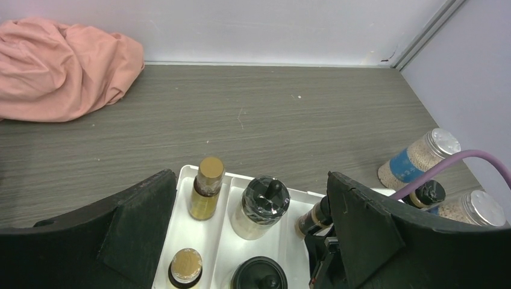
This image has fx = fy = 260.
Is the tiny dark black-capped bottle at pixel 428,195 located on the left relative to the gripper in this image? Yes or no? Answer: No
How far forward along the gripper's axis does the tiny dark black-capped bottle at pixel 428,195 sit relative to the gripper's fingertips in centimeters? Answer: 13.2 cm
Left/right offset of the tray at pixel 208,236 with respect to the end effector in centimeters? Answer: 7.1 cm left
